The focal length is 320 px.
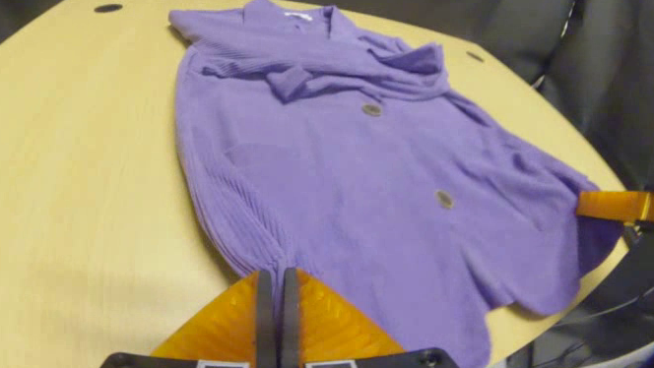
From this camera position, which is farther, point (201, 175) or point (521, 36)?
point (521, 36)

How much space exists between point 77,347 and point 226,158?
202 mm

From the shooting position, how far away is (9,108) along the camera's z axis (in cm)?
21.3

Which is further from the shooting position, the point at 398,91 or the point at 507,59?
the point at 507,59

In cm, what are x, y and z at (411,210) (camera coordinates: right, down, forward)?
(7.8, 2.9, 28.5)

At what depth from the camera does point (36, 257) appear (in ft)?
0.485

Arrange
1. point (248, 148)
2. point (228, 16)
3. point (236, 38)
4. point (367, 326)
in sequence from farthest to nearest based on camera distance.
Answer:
point (228, 16)
point (236, 38)
point (248, 148)
point (367, 326)

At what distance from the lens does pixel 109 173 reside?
21.9cm

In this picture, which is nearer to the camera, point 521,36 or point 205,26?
point 205,26

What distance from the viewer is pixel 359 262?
231 millimetres

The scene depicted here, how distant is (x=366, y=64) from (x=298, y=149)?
0.211m

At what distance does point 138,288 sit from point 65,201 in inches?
4.16

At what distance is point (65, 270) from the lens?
0.504ft

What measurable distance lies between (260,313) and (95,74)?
0.394 metres

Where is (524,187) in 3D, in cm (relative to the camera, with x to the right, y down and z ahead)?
(24.2, 1.4, 33.0)

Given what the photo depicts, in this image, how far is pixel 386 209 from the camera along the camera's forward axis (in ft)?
0.914

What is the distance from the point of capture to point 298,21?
55.4cm

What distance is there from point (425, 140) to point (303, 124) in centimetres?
15.0

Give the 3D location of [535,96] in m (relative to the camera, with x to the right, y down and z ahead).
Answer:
(0.583, -0.238, 0.695)

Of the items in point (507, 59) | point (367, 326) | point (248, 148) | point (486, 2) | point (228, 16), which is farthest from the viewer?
point (507, 59)

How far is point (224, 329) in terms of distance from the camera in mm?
95

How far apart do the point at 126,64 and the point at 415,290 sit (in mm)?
444

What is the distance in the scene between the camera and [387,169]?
1.033ft
